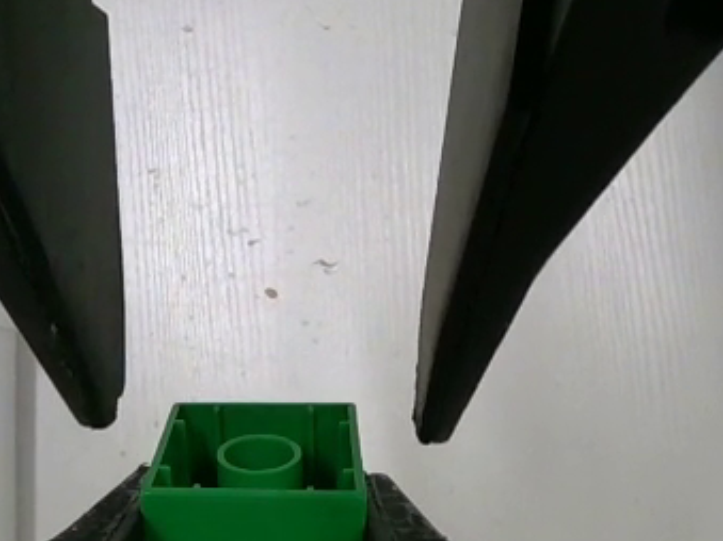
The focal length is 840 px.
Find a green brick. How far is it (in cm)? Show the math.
Position in the image: (254, 486)
Edges: (141, 506), (365, 506)
Size in pixels = 365 - 141 = 224 px
Real size ≈ 3.3 cm
Distance from the camera = focal length · real size / size in pixels = 840 · 3.3 / 224 = 12.4 cm
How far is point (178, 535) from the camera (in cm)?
12.4
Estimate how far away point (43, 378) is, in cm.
38.3
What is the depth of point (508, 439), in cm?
36.5
